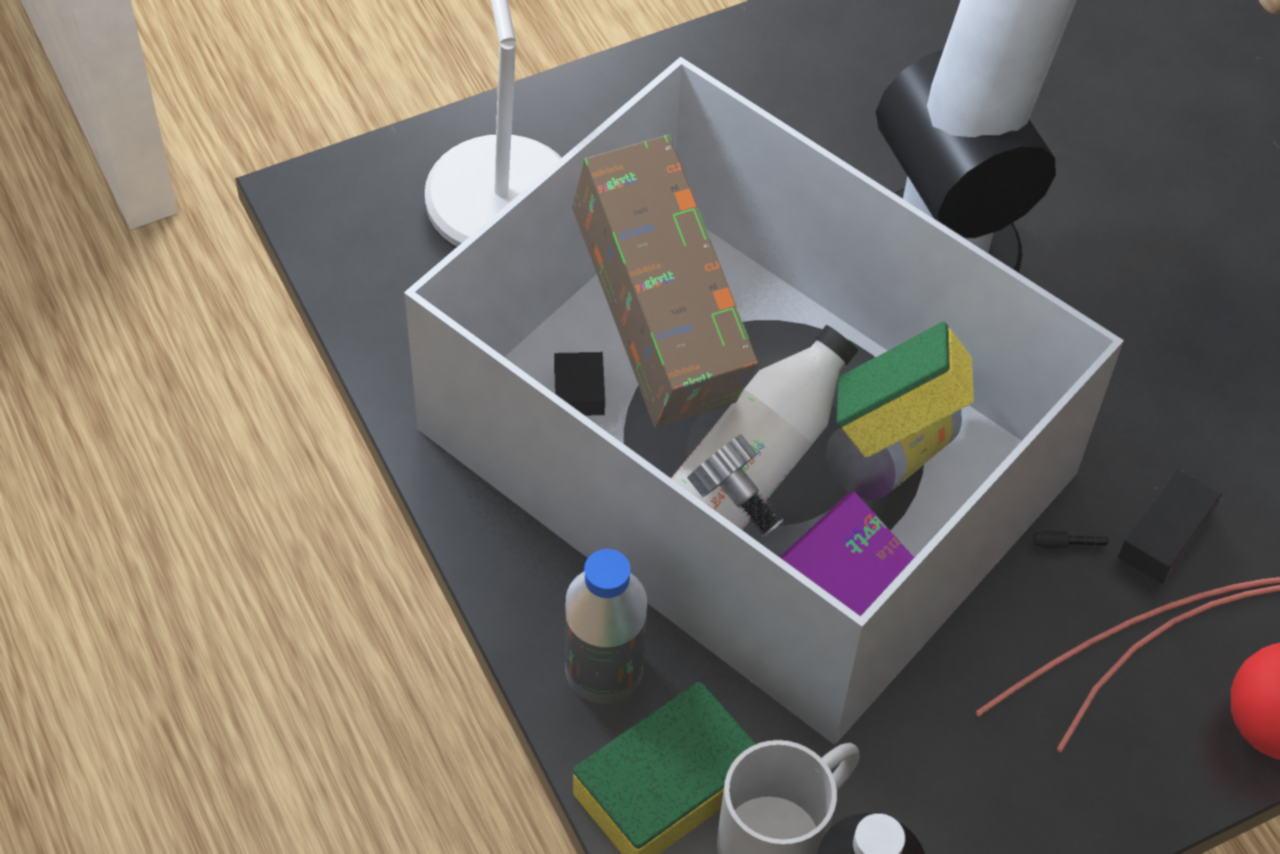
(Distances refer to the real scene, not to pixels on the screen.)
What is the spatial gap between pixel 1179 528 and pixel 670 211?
448 millimetres

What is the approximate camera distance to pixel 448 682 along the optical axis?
2438 mm

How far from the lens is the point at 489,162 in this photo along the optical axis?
1.804m

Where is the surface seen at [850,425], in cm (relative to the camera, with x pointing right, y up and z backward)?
(14.5, 0.1, -151.8)

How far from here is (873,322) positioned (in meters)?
1.715

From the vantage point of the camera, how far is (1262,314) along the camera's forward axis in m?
1.761

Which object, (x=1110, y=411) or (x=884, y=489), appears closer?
(x=884, y=489)

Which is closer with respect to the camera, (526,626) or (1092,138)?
(526,626)

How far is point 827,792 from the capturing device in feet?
4.738

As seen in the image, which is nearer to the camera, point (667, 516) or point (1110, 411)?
point (667, 516)

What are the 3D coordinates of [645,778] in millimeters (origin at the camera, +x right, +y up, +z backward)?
(4, -235, -1477)

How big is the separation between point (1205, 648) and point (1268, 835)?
2.833 feet

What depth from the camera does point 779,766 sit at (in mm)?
1471

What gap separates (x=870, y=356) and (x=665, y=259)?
267 mm

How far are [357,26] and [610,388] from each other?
1.434m

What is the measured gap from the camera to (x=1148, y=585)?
1.618 m

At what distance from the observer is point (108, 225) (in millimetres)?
2785
